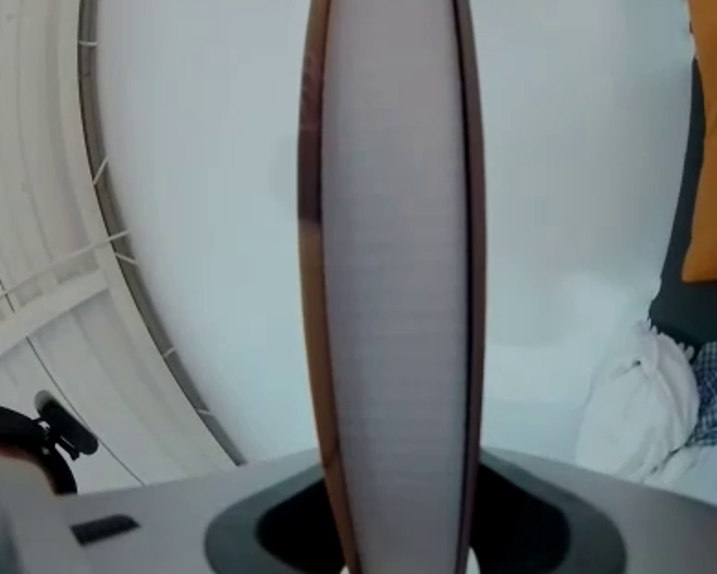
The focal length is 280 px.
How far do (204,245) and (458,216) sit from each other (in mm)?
929

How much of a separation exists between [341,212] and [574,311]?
480mm

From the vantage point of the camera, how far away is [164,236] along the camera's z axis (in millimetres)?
966

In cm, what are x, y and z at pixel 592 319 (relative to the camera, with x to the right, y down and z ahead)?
(39.2, 4.9, 36.2)

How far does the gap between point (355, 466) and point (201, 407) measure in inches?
80.62

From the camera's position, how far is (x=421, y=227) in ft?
0.220

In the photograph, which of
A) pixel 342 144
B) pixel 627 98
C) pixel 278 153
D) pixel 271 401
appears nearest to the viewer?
pixel 342 144

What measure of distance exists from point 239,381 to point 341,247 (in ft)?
4.163

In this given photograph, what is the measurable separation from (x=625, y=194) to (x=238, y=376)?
4.408ft

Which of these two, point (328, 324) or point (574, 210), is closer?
point (328, 324)

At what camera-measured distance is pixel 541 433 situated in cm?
50.8

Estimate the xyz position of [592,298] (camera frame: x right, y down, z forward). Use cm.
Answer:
(37.8, 1.4, 35.1)

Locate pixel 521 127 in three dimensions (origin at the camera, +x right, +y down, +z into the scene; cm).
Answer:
(21.8, -23.1, 32.0)

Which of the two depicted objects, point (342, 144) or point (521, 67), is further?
point (521, 67)

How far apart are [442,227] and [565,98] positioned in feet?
1.322

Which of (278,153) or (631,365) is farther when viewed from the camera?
(278,153)

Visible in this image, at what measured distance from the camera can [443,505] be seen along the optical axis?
0.073 meters

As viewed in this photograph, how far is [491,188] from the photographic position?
14.83 inches

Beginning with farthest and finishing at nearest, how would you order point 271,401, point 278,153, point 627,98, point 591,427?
1. point 271,401
2. point 278,153
3. point 591,427
4. point 627,98

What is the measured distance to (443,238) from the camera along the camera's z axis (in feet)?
0.218

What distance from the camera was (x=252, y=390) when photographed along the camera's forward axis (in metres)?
1.129

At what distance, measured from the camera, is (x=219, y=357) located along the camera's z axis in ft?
3.768

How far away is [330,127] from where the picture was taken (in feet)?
0.223
